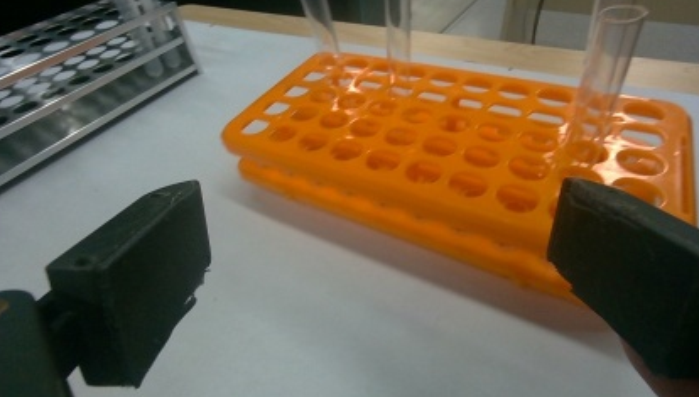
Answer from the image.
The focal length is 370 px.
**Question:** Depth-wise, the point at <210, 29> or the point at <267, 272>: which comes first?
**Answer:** point at <267, 272>

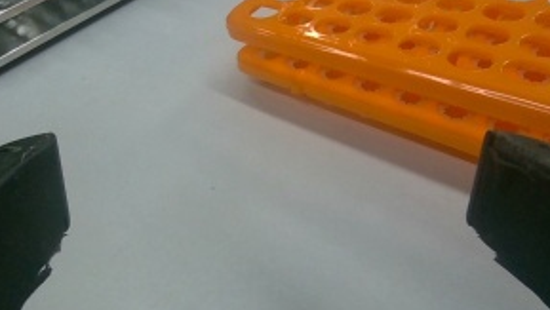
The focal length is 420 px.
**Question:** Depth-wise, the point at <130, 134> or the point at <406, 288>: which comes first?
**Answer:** point at <406, 288>

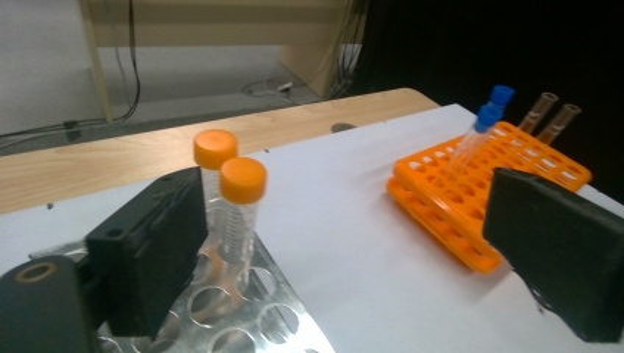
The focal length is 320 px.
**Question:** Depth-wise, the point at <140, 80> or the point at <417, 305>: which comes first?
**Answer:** point at <417, 305>

